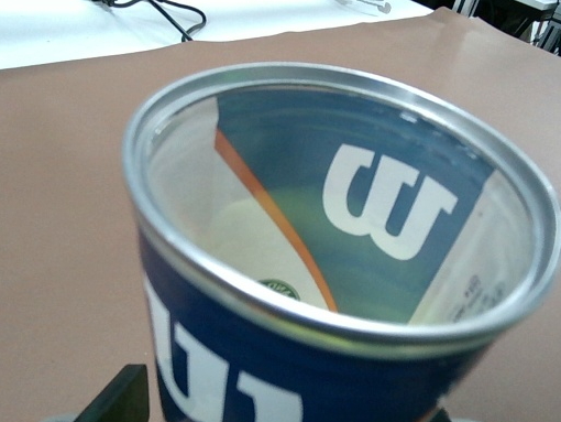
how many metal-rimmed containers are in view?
Just one
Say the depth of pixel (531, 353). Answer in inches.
11.8 inches
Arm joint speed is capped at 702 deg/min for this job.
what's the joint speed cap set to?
The joint speed cap is 702 deg/min.
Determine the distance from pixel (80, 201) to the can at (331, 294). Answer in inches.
10.8 inches
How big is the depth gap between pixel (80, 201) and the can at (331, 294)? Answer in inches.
7.9 inches
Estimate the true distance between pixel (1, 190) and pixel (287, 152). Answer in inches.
12.4 inches
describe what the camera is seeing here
A close-up of a clear container with a metal rim and blue, white and orange printing, standing on a brown surface with a white area and a black cable behind it.
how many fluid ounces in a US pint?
16 fluid ounces
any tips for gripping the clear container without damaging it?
Grip gently, don't crush the walls
